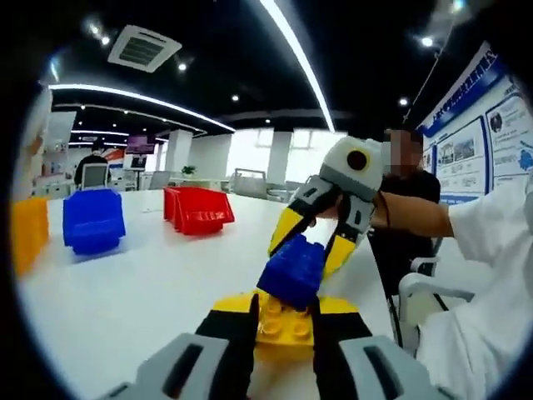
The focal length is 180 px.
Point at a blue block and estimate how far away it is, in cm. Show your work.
Position in the image: (293, 272)
Endpoints: (270, 257), (319, 282)
Apparent size = √((319 - 270)² + (282 - 257)²) = 55 px
Actual size ≈ 3.2 cm
Distance from the camera = focal length × actual size / apparent size = 180 × 3.2 / 55 = 10.5 cm
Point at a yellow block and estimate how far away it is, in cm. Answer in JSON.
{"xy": [282, 323], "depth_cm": 8.4}
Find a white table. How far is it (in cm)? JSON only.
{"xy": [158, 276], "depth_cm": 15.9}
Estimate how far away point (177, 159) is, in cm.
485.4
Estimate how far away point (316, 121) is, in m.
4.08
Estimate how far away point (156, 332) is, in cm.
8.7
